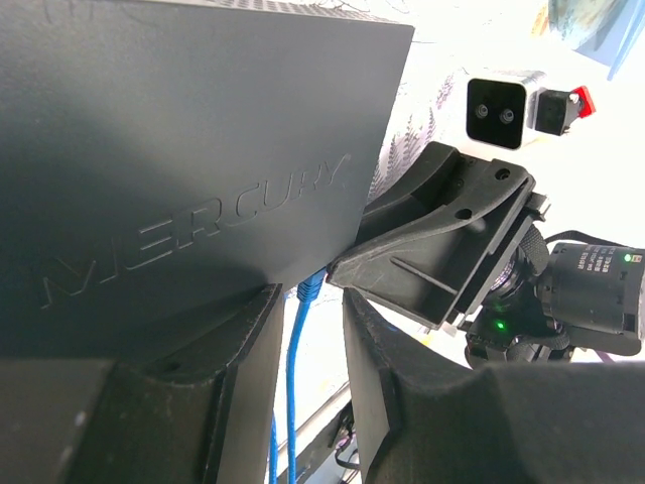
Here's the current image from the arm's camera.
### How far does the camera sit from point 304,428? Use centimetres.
Estimated at 39.8 centimetres.

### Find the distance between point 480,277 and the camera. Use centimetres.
Approximately 22.4 centimetres.

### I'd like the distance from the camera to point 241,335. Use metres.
The camera is 0.094 metres from point 241,335.

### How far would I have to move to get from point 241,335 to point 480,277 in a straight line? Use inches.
I'd say 6.8 inches.

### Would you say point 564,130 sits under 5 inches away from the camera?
no

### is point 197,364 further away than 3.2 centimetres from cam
yes

